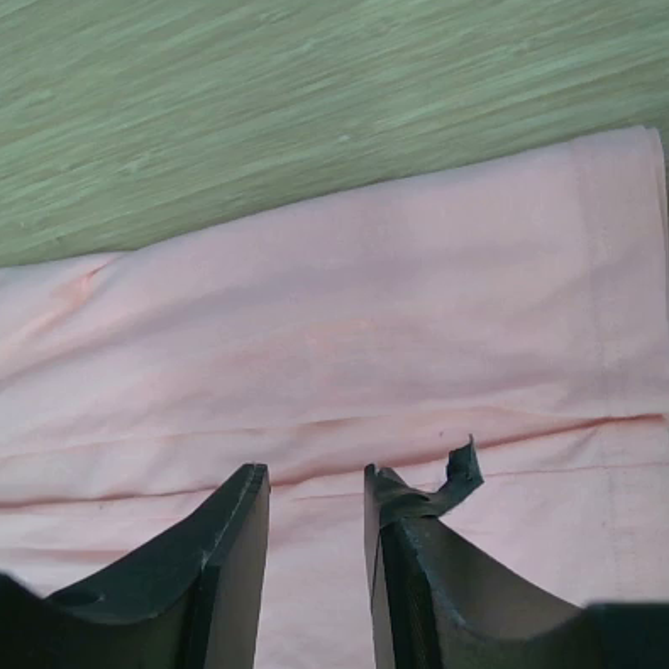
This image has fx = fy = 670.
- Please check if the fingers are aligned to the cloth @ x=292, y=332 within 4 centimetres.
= No
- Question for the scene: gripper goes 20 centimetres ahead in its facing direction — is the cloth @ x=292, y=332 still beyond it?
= No
